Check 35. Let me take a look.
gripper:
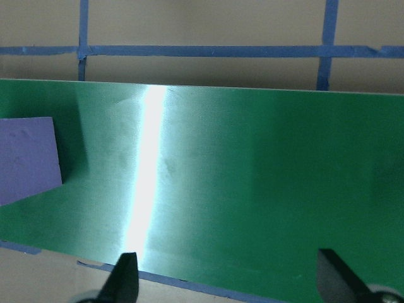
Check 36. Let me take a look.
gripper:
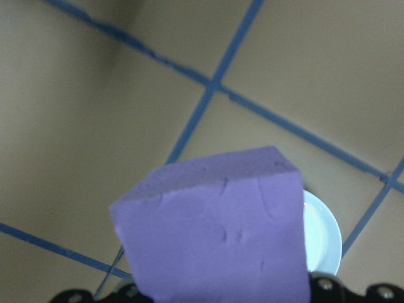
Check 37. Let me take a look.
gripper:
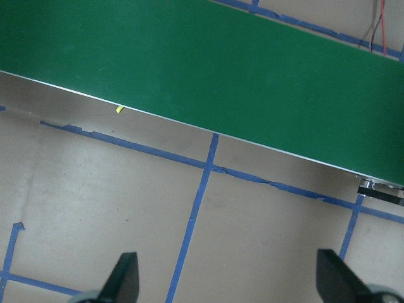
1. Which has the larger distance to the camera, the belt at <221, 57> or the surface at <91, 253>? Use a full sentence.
Of the pair the belt at <221, 57> and the surface at <91, 253>, the one farther out is the surface at <91, 253>.
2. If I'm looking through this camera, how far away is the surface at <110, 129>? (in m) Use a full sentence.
The z-distance from the camera to the surface at <110, 129> is 0.428 meters.
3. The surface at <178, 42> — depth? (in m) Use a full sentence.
The distance between the lens and the surface at <178, 42> is 0.355 meters.
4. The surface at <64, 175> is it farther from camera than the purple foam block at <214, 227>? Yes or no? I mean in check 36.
Yes.
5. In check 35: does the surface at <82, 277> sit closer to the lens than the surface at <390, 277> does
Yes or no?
No.
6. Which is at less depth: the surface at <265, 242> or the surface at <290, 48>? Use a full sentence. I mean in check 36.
When the surface at <265, 242> and the surface at <290, 48> are compared by distance to the camera, the closer is the surface at <265, 242>.
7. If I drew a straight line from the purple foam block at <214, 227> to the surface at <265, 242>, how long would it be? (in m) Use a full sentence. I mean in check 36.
In the real scene, the purple foam block at <214, 227> and the surface at <265, 242> are separated by 0.018 meters, point to point.
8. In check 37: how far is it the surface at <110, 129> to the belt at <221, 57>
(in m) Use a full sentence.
As the crow flies, the surface at <110, 129> to the belt at <221, 57> is 0.193 meters.
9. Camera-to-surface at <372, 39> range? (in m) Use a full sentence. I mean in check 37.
Measured from the camera, the surface at <372, 39> is 0.435 meters away.
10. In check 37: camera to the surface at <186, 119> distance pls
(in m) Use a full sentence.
The estimated depth of the surface at <186, 119> from the camera is 0.357 meters.
